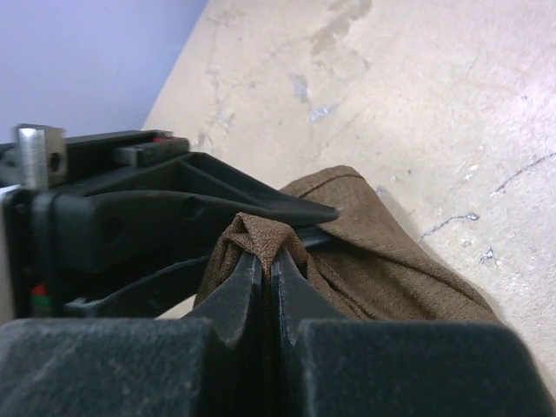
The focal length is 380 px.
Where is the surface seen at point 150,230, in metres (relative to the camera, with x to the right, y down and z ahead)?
(-0.042, 0.007, 0.123)

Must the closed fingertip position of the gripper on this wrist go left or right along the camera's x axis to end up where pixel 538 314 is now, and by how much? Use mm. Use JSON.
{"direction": "right", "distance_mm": 108}

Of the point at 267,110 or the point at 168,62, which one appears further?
the point at 168,62

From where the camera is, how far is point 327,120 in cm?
26.9

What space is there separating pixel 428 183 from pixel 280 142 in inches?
5.25

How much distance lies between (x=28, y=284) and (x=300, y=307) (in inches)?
3.27

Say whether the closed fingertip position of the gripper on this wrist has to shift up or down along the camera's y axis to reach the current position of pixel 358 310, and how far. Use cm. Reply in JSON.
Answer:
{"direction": "down", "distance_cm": 1.9}

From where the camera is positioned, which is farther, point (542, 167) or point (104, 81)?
point (104, 81)

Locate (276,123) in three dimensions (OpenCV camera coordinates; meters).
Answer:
(-0.001, -0.070, 0.312)

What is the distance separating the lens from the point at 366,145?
237mm

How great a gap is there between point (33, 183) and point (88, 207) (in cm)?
2.1

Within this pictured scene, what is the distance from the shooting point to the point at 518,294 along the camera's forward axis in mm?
156

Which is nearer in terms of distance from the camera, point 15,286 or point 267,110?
point 15,286

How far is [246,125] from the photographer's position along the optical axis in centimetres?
34.4

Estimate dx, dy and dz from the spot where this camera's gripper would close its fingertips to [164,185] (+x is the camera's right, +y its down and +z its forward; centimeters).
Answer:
(-4.3, -2.7, 0.7)

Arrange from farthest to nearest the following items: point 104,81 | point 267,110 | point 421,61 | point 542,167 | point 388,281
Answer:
point 104,81
point 267,110
point 421,61
point 542,167
point 388,281

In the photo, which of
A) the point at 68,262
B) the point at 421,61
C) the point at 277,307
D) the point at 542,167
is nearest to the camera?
the point at 277,307

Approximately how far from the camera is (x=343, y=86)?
26.8 cm

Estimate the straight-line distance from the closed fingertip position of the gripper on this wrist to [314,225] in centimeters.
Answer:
2.6

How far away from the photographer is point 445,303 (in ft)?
0.434

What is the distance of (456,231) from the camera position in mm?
182

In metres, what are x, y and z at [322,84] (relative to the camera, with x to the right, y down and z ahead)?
(0.033, -0.093, 0.284)

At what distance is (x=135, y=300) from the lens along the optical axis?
124 mm

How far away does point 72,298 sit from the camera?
0.112m

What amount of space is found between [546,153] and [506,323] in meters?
0.075

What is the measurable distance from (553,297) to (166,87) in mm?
499

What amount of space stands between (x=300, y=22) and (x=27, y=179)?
286 mm
